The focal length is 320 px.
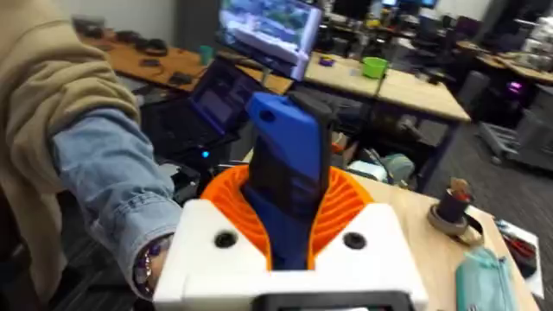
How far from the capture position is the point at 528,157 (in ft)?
11.513

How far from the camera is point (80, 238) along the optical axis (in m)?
1.543
